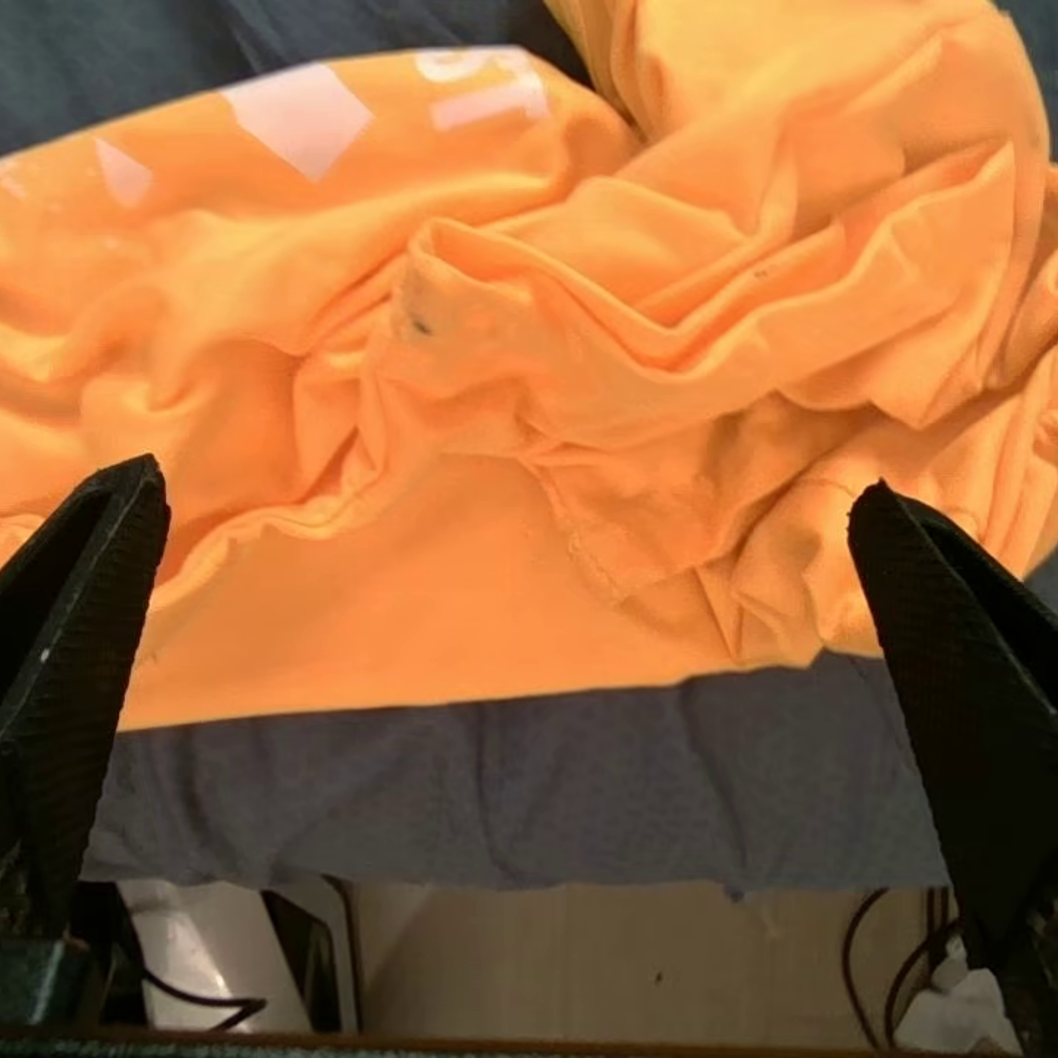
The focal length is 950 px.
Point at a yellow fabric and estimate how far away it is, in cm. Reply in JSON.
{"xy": [519, 332], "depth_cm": 18.8}
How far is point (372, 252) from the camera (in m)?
0.208
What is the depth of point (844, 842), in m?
0.287
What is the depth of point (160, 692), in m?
0.258
